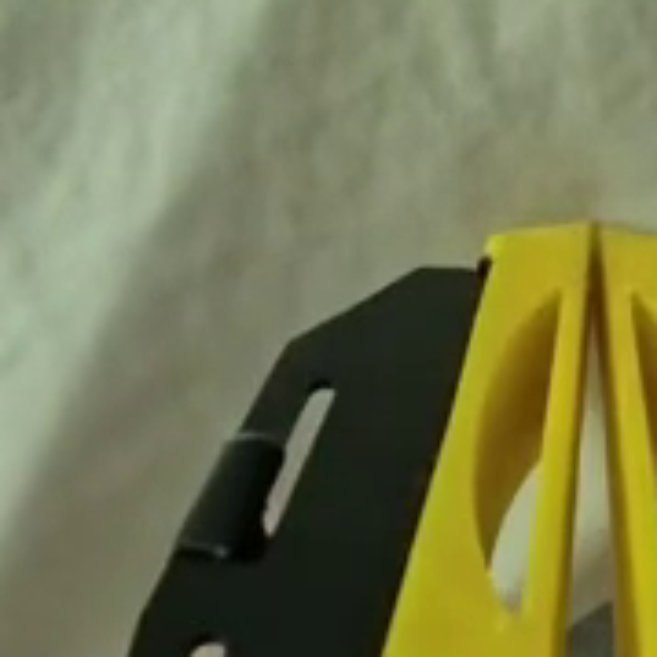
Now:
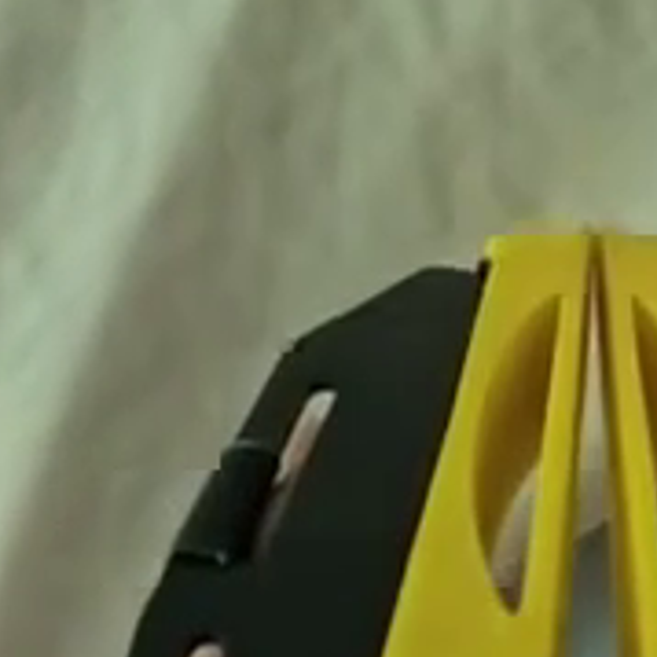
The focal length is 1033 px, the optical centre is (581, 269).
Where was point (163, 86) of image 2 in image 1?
[181, 84]
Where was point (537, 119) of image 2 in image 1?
[590, 156]
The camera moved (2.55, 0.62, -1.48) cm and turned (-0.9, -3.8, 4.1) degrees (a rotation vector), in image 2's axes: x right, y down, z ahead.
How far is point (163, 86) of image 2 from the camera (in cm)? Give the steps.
Match in image 1: (181, 84)
Lens distortion: too large to triangulate
Estimated depth ~ 24.8 cm
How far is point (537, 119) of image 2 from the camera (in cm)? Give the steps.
Match in image 1: (590, 156)
Lens distortion: small
Corrected for the turn = (590, 156) rotated by (0.9, 3.8, -4.1) degrees = (650, 136)
Shift in x = 650 - 537 = 113 px
Pixels from centre = 650 - 581 = 69 px
Depth = (focal length * move right - pixels from centre * move ahead) / shift = (1033 * 2.55 - 69 * (-1.48)) / 113 = (2634.15 - (-102.12)) / 113 = 2736.27 / 113 = 24.2 cm
